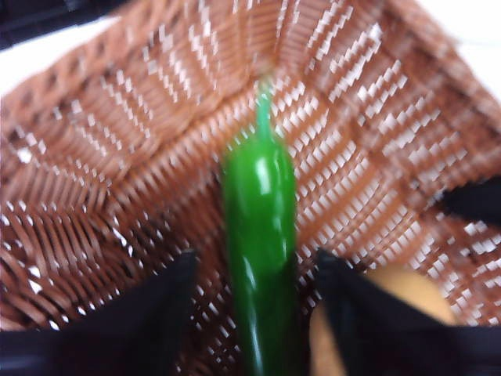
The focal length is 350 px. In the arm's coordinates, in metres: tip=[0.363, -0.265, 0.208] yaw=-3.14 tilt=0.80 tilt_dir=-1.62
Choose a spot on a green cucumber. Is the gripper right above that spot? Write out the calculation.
Green cucumber: pixel (258, 227)
Spot straight below the gripper: (250, 291)
Offset right in the image ~ 0.004 m
Offset up in the image ~ 0.032 m
Image right, in the arm's axes = (cos(yaw), sin(yaw)) = (cos(-3.14), sin(-3.14)) = (-1.000, -0.002)
Image up, in the arm's axes = (-sin(yaw), cos(yaw)) = (0.002, -1.000)
Move = offset right * image right + offset up * image up = 0.004 * (-1.000, -0.002) + 0.032 * (0.002, -1.000) = (-0.004, -0.032) m
Goal = tip + move = (0.363, -0.265) + (-0.004, -0.032) = (0.359, -0.297) m
Length of the move = sqrt((-0.004)**2 + (-0.032)**2) = 0.032 m
Lined up (within 0.02 m)? 0.032 >= 0.02, so no
